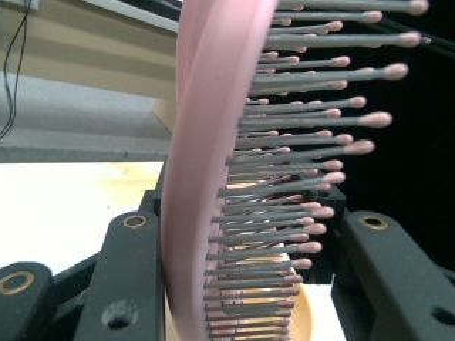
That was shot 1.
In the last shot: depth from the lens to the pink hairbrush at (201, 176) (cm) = 5.9
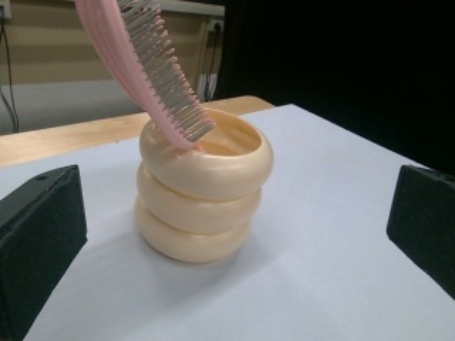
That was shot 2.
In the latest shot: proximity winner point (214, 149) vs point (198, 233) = point (198, 233)
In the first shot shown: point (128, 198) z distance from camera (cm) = 34.1
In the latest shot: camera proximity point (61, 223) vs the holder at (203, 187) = point (61, 223)
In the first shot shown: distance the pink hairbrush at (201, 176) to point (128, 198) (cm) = 30.3
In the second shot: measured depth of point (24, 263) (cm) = 6.0
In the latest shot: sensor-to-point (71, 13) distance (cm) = 127.2
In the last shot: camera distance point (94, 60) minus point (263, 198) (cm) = 109.1
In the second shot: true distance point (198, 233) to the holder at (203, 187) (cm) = 4.7
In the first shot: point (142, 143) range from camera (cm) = 180.2
